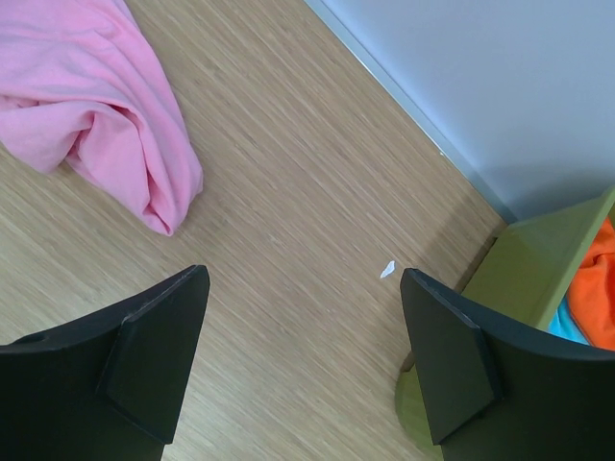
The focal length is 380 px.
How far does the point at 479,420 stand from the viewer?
0.082 meters

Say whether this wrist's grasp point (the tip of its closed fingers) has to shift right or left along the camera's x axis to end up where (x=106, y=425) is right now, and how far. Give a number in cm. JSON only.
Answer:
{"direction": "left", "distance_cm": 4.0}

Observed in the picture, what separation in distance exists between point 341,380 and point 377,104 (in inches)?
13.76

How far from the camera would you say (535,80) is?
16.32 inches

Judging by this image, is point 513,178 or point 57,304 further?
point 513,178

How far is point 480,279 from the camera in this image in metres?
0.458

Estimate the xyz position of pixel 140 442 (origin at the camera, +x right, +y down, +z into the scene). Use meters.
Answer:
(-0.042, 0.053, 0.094)

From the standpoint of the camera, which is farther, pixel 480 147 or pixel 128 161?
pixel 480 147

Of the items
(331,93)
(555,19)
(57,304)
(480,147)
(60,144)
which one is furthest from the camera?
(480,147)

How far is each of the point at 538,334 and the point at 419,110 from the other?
499mm

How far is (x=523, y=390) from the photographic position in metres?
0.066

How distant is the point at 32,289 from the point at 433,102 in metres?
0.516

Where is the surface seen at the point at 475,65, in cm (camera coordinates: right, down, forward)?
(19.9, -19.7, 44.6)

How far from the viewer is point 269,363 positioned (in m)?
0.395

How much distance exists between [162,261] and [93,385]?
0.317 m

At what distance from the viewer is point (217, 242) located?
39.5cm

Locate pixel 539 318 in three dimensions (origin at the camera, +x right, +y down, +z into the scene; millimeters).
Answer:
(198, 76, 321)

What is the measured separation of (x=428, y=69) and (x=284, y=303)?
1.155ft

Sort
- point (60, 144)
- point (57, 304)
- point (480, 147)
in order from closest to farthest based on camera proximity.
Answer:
point (60, 144)
point (57, 304)
point (480, 147)

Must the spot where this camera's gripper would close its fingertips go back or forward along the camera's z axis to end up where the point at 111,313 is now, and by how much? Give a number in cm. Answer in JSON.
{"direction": "back", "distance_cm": 5.6}

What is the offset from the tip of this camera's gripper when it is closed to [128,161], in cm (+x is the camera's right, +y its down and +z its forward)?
(-14.4, -7.4, 15.5)

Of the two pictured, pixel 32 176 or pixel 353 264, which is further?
pixel 353 264

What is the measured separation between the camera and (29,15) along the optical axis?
0.350m

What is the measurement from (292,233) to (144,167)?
0.580 ft

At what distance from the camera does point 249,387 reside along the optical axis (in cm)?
38.4

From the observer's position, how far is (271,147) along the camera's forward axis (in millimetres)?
434

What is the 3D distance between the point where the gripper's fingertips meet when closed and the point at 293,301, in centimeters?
27.3
